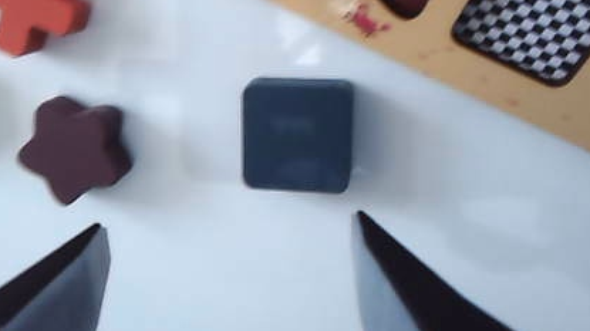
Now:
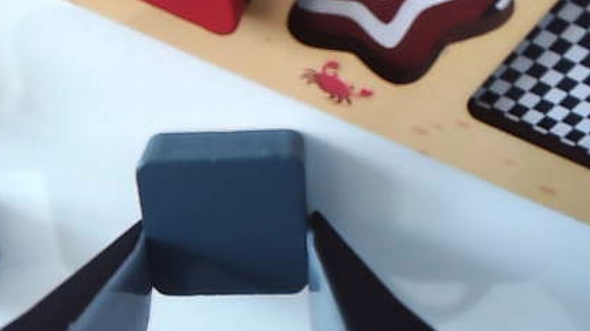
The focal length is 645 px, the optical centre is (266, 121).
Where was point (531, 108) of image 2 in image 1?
[496, 40]
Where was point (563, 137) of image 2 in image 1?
[520, 62]
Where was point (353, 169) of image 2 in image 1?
[381, 93]
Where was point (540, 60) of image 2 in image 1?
[497, 1]
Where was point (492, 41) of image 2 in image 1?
out of view
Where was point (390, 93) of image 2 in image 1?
[401, 26]
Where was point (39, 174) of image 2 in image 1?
[169, 95]
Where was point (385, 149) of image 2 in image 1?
[403, 77]
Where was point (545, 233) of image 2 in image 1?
[521, 146]
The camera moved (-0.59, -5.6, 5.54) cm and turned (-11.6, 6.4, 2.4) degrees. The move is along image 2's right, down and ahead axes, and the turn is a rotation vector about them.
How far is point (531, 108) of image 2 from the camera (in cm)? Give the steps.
Match in image 1: (496, 40)
Lens distortion: small
With the camera's turn undone = (496, 40) rotated by (11.6, -6.4, -2.4) degrees = (420, -101)
Parallax in y = -101 - 108 = -209 px
Pixels from centre = -101 - 121 = -222 px
Depth = (focal length · move down - pixels from centre · move ahead) / parallax = (645 · (-5.6) - (-222) · 5.54) / (-209) = (-3612 - (-1229.88)) / (-209) = -2382.12 / (-209) = 11.4 cm
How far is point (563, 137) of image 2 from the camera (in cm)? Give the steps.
Match in image 1: (520, 62)
Lens distortion: small
With the camera's turn undone = (520, 62) rotated by (11.6, -6.4, -2.4) degrees = (443, -79)
Parallax in y = -79 - 137 = -216 px
Pixels from centre = -79 - 121 = -200 px
Depth = (focal length · move down - pixels from centre · move ahead) / parallax = (645 · (-5.6) - (-200) · 5.54) / (-216) = (-3612 - (-1108)) / (-216) = -2504 / (-216) = 11.6 cm
